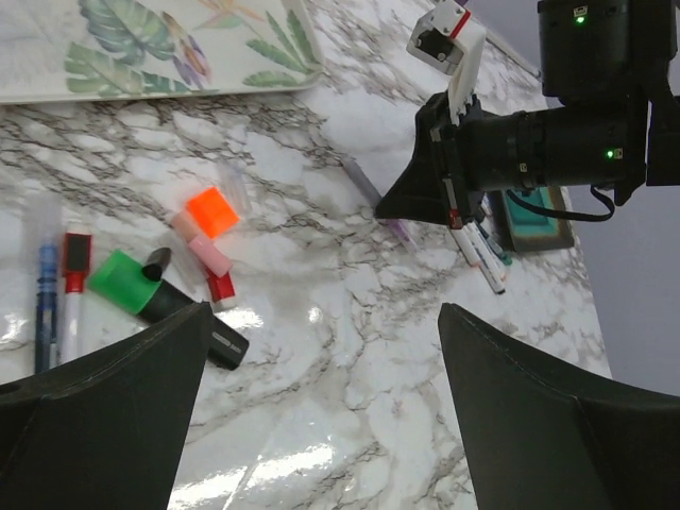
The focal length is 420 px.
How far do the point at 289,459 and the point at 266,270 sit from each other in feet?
0.454

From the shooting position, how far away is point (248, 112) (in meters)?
0.347

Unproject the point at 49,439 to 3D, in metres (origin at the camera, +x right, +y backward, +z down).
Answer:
(-0.049, -0.069, 0.030)

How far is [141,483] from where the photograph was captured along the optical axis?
3.89 inches

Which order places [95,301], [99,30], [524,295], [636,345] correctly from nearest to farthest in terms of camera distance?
[95,301] → [99,30] → [524,295] → [636,345]

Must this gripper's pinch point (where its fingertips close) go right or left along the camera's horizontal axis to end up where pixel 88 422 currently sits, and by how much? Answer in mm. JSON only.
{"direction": "left", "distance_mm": 42}

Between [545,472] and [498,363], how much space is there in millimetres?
25

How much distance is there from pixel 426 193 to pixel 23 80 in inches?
11.49

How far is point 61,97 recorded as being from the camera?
248mm

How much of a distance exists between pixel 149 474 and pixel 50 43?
0.274 m

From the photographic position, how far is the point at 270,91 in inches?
14.48

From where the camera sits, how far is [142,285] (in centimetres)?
24.4

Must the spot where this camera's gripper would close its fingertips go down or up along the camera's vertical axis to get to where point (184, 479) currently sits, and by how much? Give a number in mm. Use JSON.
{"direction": "down", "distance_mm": 114}

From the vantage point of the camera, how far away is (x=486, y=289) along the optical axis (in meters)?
0.516

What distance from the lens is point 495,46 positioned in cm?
74.0

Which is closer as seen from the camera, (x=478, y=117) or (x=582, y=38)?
(x=582, y=38)

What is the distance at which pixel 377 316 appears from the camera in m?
0.386

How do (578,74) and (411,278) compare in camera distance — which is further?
(411,278)

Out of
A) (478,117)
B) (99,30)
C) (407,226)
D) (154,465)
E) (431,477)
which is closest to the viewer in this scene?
(154,465)

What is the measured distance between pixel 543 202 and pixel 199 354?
66.3cm

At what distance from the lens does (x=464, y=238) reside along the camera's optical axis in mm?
494

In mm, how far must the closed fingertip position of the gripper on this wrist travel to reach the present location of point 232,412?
168

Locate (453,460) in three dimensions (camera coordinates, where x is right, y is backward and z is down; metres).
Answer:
(0.108, -0.404, 0.196)

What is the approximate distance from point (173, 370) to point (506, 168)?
0.877 feet

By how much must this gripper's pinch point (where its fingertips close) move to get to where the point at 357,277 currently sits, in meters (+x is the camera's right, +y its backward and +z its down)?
(0.020, -0.232, -0.003)

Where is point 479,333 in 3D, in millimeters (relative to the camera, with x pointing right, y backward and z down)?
(36, -109, 19)

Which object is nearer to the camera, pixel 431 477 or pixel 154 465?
pixel 154 465
